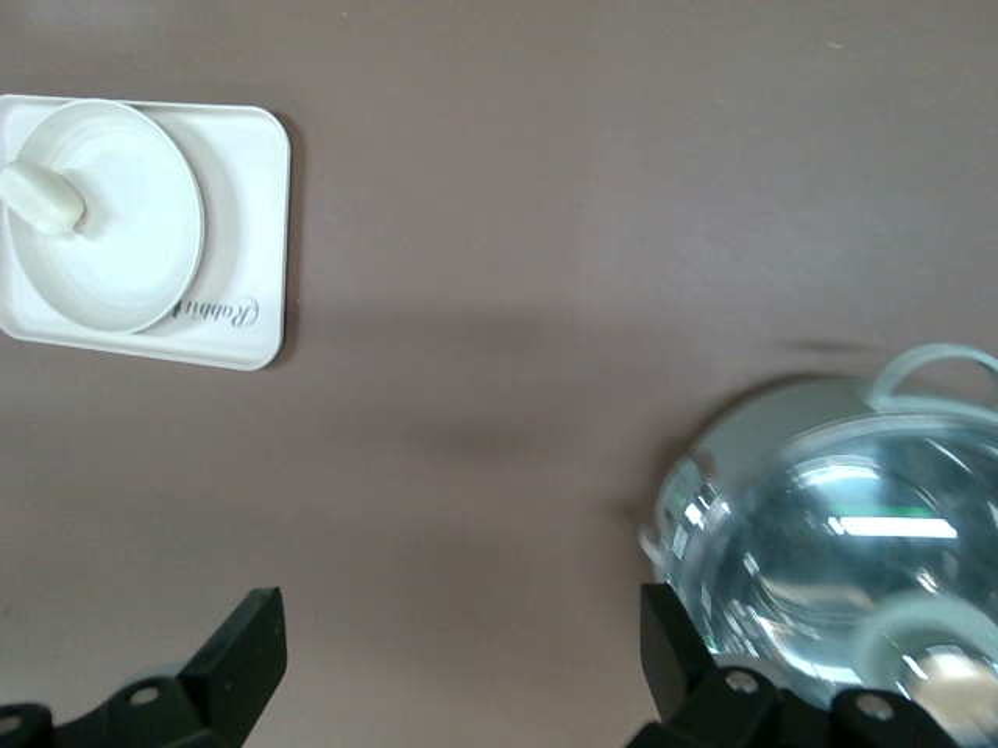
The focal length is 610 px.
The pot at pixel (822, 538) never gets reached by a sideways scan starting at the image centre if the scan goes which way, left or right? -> left
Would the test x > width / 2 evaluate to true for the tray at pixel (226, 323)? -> no
